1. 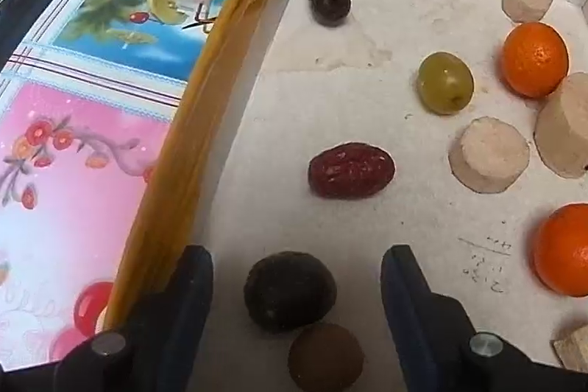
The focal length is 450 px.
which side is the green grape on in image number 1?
right
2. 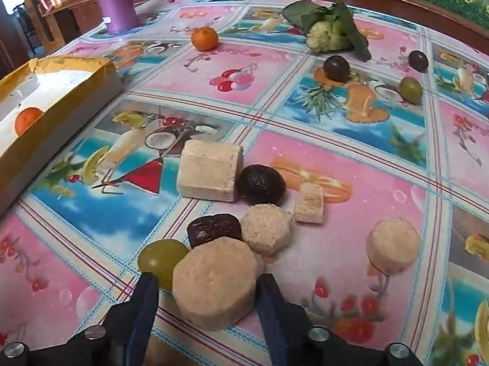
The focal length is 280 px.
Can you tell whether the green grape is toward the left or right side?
left
